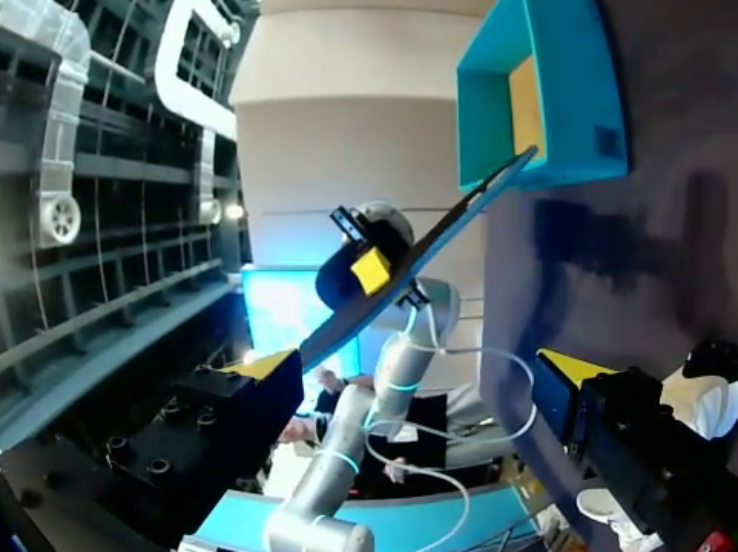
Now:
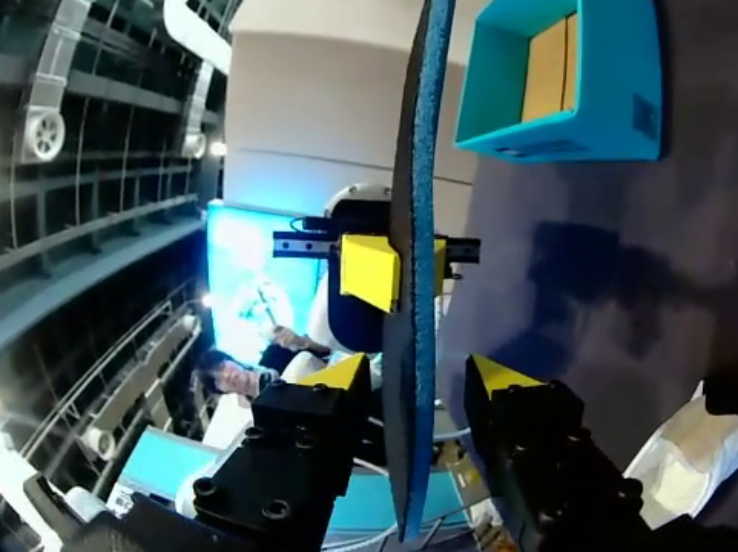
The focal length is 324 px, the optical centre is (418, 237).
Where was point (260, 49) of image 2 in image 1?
[263, 117]
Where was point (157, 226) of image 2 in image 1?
[186, 294]
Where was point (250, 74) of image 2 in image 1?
[259, 141]
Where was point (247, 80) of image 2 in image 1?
[257, 147]
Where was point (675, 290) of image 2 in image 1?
[658, 281]
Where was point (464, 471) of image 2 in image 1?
[526, 483]
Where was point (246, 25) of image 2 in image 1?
[246, 96]
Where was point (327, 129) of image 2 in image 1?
[340, 182]
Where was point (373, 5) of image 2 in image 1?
[360, 56]
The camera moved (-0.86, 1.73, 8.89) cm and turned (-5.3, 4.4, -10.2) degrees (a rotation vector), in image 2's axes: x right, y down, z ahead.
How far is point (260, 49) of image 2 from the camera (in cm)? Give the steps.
Match in image 1: (263, 117)
Lens distortion: too large to triangulate
Depth: about 127.2 cm
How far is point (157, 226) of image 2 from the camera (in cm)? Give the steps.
Match in image 1: (186, 294)
Lens distortion: too large to triangulate
Depth: about 479.7 cm
